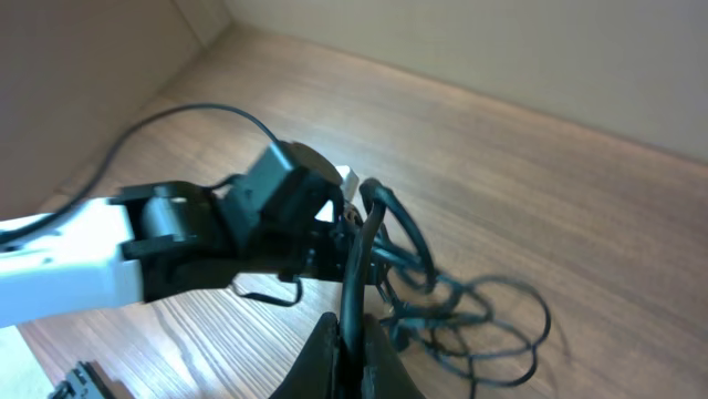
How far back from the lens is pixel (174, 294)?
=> Depth: 25.8 cm.
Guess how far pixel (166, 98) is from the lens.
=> 84.8 cm or so.
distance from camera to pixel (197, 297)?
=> It's 57.2 cm away.
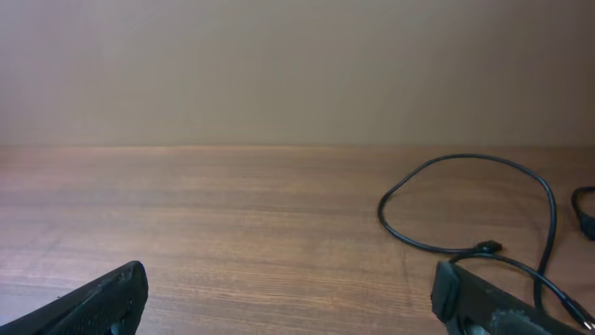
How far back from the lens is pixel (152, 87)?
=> Depth: 61.6 cm.
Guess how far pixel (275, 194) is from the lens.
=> 46.7 cm or so.
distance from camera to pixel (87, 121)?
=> It's 67.5 cm away.
